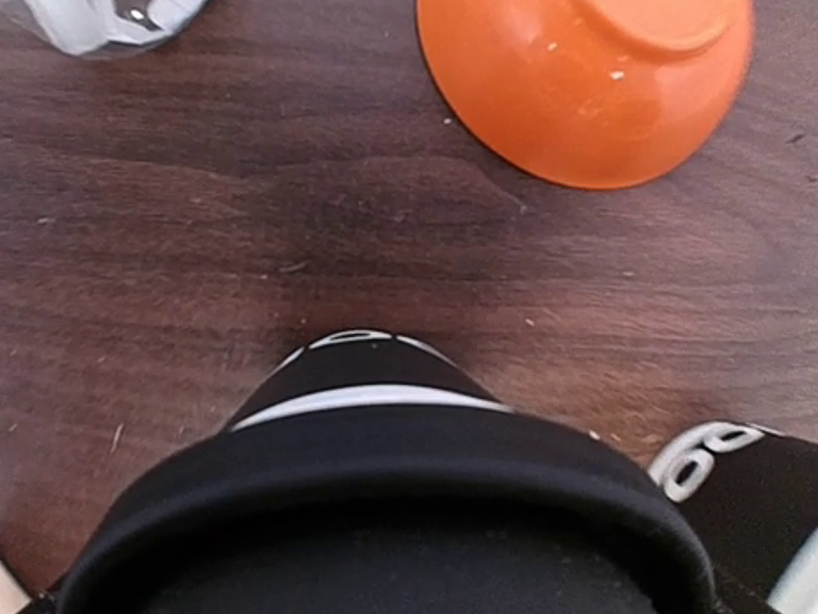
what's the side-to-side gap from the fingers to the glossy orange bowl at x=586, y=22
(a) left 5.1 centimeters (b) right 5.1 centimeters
b
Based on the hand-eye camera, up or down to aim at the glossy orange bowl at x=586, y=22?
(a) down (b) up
b
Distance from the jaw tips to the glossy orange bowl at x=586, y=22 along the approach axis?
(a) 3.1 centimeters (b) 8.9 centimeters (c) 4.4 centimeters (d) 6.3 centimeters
b
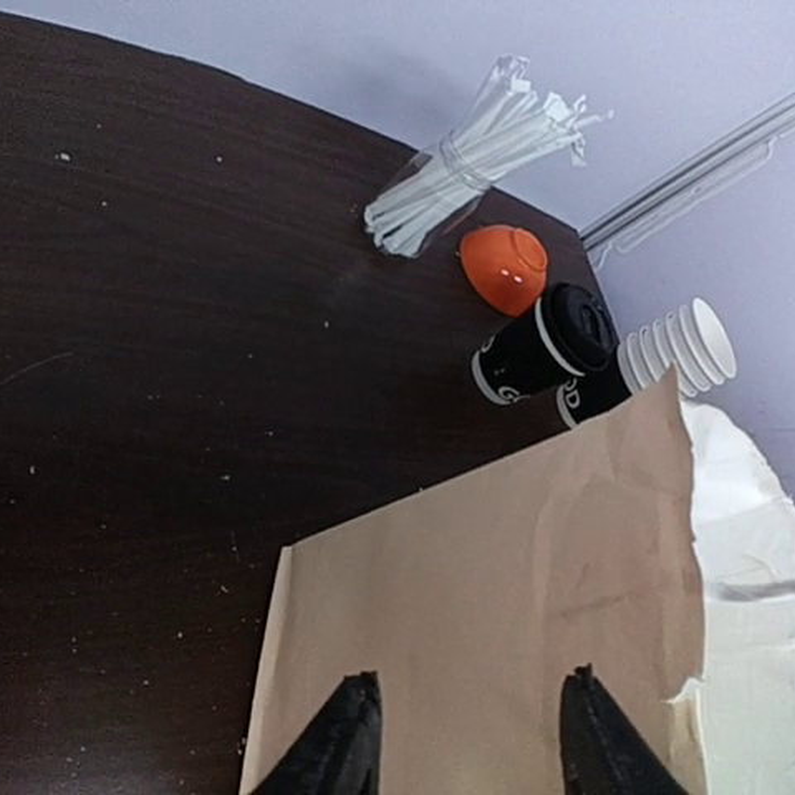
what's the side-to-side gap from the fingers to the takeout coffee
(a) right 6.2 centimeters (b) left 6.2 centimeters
a
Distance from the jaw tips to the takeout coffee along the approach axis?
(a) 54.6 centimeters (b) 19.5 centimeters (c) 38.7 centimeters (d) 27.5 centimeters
c
